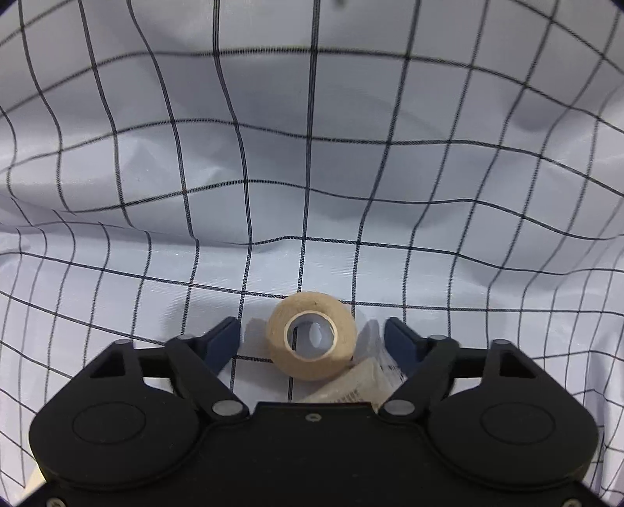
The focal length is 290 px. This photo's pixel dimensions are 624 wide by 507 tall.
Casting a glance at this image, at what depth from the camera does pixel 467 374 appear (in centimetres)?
8.7

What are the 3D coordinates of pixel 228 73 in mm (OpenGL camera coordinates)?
(-34, 72, -95)

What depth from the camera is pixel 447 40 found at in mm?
83

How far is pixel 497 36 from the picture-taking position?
7.6cm

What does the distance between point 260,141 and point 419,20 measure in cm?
8.9

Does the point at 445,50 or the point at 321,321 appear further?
the point at 321,321

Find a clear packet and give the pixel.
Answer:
[363,382]

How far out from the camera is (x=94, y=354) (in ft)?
0.464

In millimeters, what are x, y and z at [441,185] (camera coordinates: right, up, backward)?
(70, 38, -148)

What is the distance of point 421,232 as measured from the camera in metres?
0.178

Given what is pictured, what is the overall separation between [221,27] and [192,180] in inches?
3.25

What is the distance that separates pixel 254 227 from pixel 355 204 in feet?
0.202

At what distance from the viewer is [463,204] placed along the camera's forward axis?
15.8 cm

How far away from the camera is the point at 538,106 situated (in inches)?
3.96

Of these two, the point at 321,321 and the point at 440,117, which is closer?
the point at 440,117

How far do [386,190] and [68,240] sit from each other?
226 mm

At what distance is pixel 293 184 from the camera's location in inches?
5.93

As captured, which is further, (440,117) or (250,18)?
(440,117)
